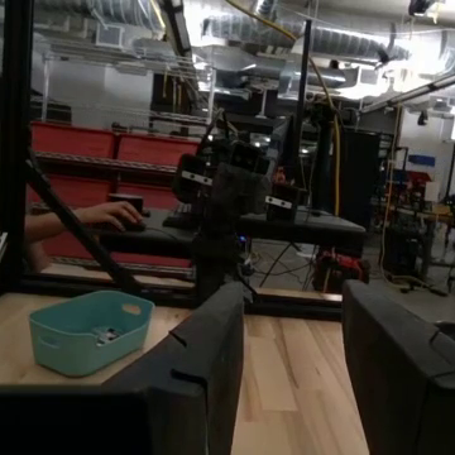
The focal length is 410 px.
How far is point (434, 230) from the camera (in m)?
4.54
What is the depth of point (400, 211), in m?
4.59
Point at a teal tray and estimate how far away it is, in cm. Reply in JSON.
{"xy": [84, 321], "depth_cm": 58.7}
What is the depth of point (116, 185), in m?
2.47
